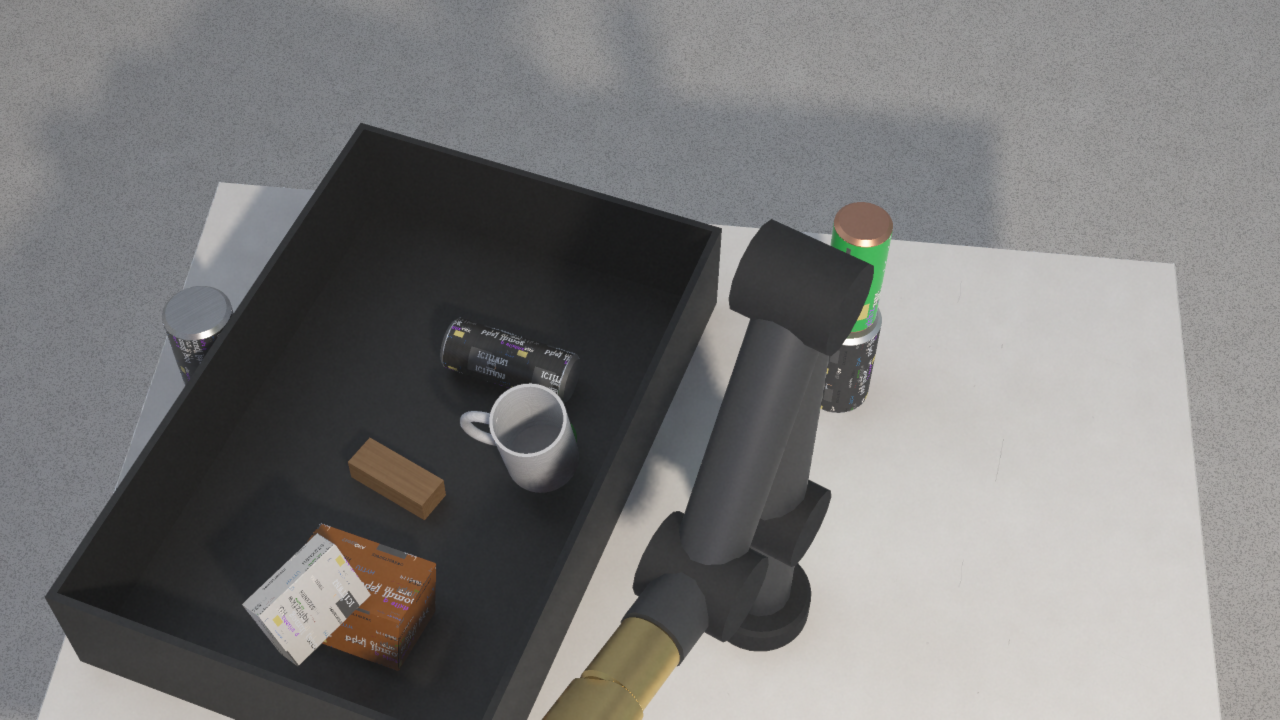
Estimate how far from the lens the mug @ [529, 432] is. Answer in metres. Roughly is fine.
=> Approximately 1.7 m.
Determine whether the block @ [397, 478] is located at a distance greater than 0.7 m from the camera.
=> Yes.
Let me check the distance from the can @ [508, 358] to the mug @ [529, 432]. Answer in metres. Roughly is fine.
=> Approximately 0.1 m.
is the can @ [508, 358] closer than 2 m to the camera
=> Yes.
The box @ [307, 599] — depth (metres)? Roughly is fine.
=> Approximately 1.5 m.
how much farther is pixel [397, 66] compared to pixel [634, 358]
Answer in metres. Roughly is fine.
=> Approximately 1.3 m.
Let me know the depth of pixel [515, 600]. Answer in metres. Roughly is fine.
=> Approximately 1.6 m.
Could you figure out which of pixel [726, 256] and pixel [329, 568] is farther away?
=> Pixel [726, 256].
